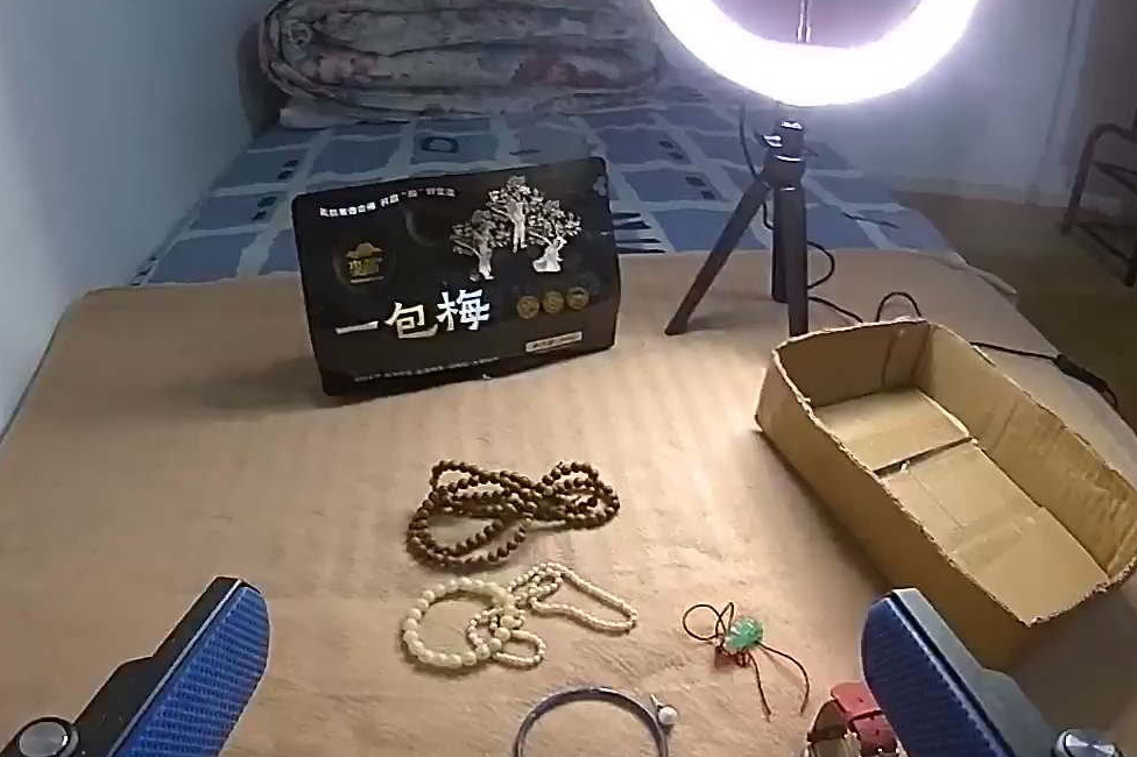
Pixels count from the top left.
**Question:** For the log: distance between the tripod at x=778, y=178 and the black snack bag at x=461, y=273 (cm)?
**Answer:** 25.0 centimeters

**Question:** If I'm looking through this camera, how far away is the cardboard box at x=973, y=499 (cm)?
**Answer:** 43.1 centimeters

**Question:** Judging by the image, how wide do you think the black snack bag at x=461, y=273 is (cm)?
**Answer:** 14.9 centimeters

